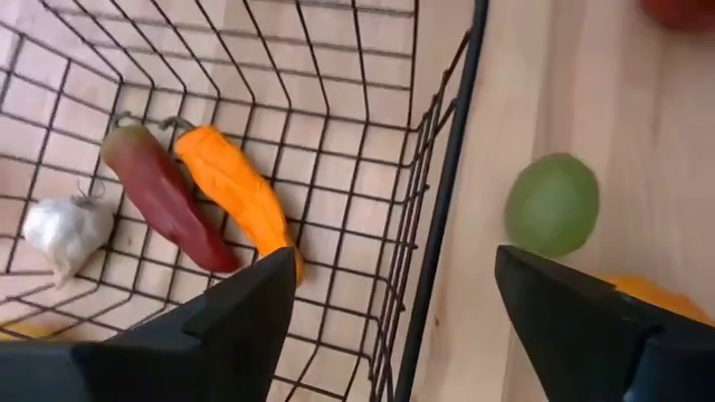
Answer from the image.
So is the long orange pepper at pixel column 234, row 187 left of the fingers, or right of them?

left

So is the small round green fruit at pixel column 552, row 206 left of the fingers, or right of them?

right

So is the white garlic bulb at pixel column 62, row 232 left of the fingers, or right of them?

left

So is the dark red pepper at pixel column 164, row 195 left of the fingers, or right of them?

left

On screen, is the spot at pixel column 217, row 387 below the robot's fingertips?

yes

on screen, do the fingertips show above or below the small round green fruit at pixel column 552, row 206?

below

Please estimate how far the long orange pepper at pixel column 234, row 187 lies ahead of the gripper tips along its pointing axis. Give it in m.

0.12

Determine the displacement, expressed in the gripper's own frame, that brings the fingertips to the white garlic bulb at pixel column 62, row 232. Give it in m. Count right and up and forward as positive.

[-0.20, -0.04, 0.11]

